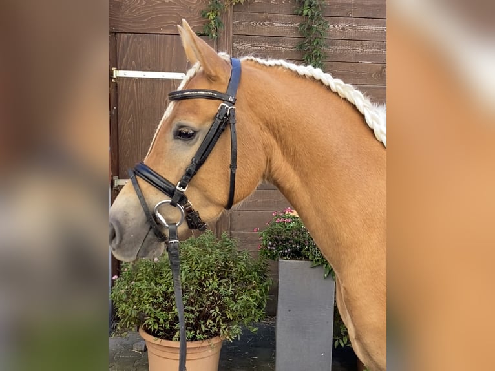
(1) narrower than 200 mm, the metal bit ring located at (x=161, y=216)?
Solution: yes
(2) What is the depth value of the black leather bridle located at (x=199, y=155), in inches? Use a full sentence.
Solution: The range from the camera to the black leather bridle located at (x=199, y=155) is 45 in.
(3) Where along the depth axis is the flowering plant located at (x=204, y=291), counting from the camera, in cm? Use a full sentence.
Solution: In camera coordinates, the flowering plant located at (x=204, y=291) has a depth of 179 cm.
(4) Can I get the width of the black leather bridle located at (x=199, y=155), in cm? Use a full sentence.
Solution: The true width of the black leather bridle located at (x=199, y=155) is 23 cm.
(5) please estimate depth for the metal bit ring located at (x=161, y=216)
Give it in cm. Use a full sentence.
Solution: Measured from the camera, the metal bit ring located at (x=161, y=216) is 117 cm away.
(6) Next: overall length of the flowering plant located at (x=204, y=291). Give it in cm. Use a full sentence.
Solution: The actual length of the flowering plant located at (x=204, y=291) is close to 60 cm.
